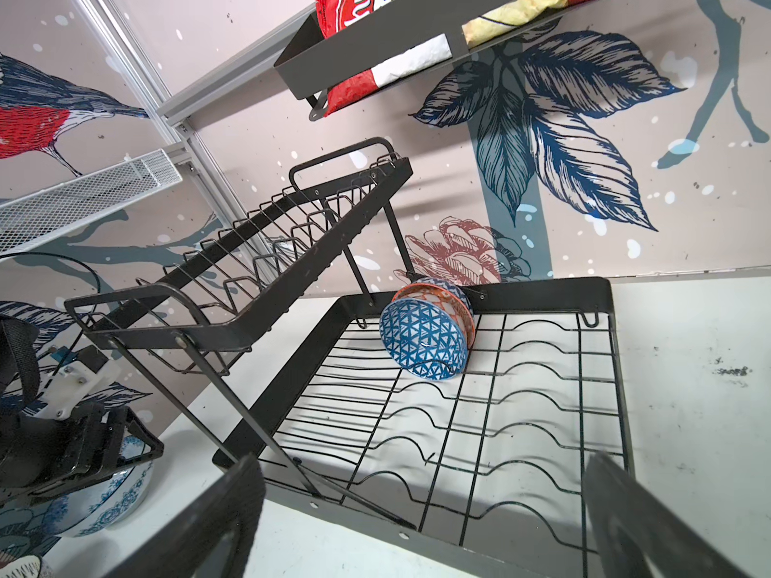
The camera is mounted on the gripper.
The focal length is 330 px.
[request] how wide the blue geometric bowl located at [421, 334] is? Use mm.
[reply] Something like 114 mm.
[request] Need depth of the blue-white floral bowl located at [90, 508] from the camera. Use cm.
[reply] Maybe 40.9 cm.
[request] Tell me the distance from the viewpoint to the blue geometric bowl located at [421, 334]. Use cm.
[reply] Approximately 39.9 cm.
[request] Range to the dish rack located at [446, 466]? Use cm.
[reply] Roughly 31.7 cm from the viewpoint.
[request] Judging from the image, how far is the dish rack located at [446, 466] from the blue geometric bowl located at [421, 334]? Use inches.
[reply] My estimate is 5.5 in.
